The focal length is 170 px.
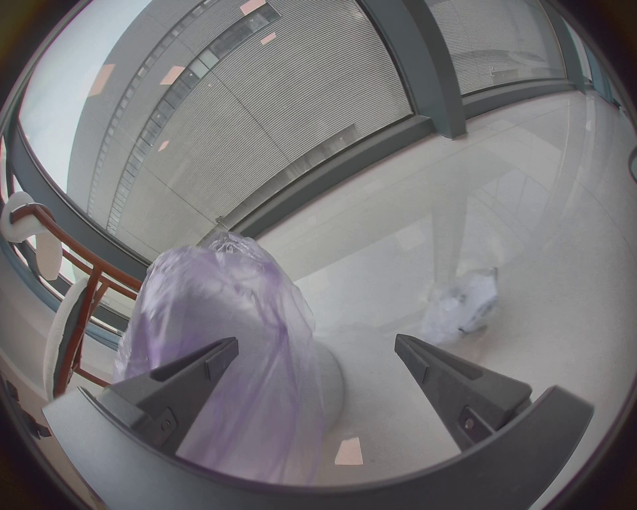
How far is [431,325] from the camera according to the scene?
0.547 ft

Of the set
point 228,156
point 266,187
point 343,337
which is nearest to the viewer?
point 343,337

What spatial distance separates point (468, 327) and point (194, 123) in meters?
0.74

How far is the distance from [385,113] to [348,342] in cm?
62.8

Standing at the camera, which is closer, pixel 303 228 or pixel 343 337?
pixel 343 337

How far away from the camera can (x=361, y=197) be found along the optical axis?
416mm

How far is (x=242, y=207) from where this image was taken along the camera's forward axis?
0.62m

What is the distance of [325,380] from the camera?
231 mm

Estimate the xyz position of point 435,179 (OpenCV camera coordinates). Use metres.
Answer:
(0.260, -0.170, 0.316)

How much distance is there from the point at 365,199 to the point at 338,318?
284 mm

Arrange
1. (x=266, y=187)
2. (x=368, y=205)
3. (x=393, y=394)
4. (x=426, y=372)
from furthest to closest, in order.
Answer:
1. (x=266, y=187)
2. (x=368, y=205)
3. (x=393, y=394)
4. (x=426, y=372)

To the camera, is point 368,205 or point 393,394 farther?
point 368,205

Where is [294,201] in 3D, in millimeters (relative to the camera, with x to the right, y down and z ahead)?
(-74, -177, 538)

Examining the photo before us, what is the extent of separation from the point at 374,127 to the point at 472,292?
553mm

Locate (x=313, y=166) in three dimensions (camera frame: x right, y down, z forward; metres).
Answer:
(-0.014, -0.301, 0.545)

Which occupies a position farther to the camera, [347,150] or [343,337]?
[347,150]

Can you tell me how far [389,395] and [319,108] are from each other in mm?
662

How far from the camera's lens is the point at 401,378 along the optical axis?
0.598ft

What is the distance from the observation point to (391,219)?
0.33m

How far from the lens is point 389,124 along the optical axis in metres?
0.45

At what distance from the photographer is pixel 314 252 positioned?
1.315 feet

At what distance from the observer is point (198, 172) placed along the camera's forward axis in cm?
49.5

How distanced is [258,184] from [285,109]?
0.867 ft
